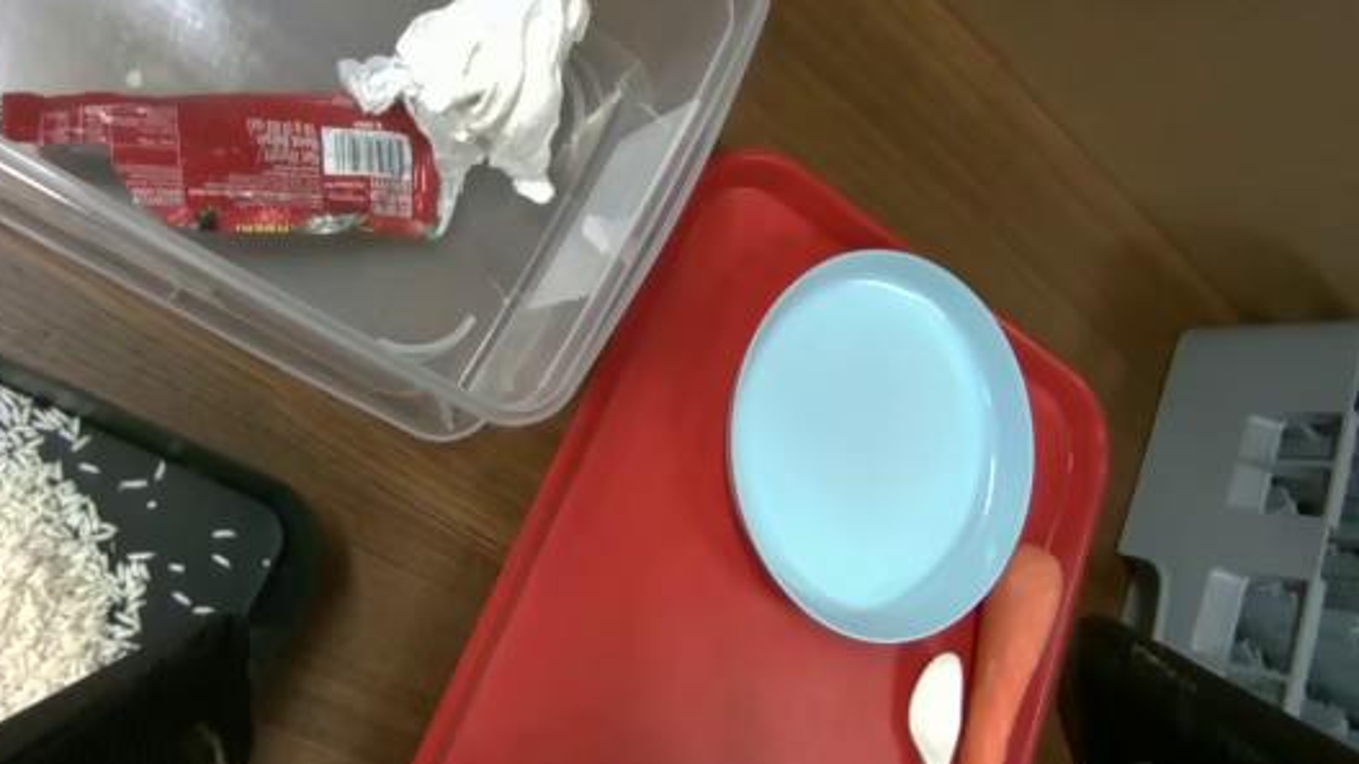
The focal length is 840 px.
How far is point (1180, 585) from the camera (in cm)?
45.1
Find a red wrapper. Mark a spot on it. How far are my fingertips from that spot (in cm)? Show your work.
Where the fingertips would meet: at (653, 658), depth ~ 9.5 cm
Red wrapper: at (225, 155), depth ~ 27.6 cm
Forward = object depth - fingertip depth = 27.6 - 9.5 = 18.1 cm
Right of the fingertips ~ -14.4 cm
Down from the fingertips ~ -10.3 cm
Straight-line distance = sqrt(forward**2 + right**2 + down**2) = sqrt(18.1**2 + (-14.4)**2 + (-10.3)**2) = 25.3 cm
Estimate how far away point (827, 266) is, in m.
0.399
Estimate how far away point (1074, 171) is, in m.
0.509
